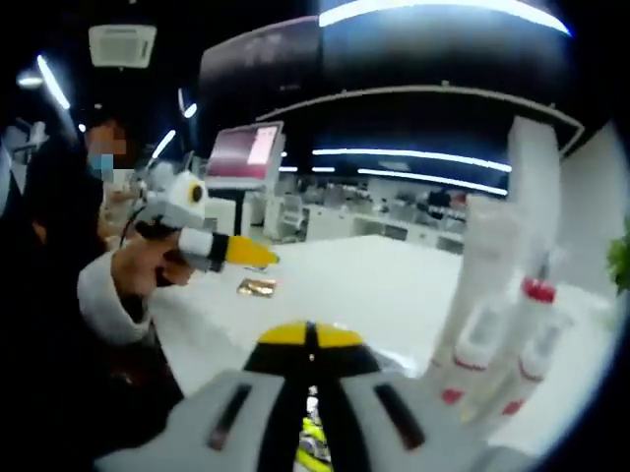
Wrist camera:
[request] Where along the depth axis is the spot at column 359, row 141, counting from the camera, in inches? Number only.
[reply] 169.8
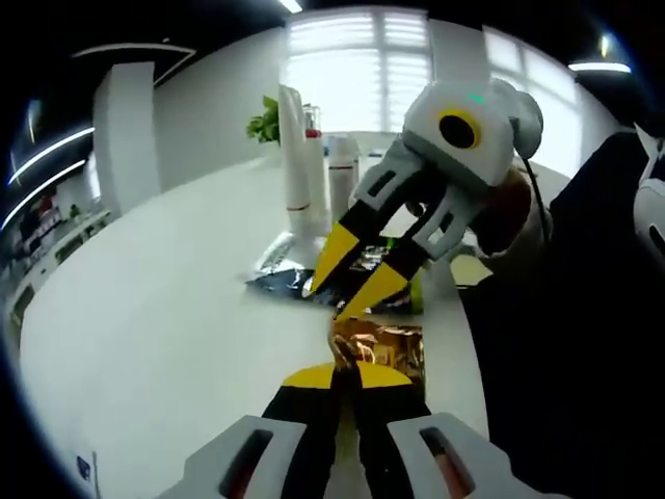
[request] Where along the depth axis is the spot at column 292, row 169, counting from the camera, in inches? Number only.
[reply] 9.3
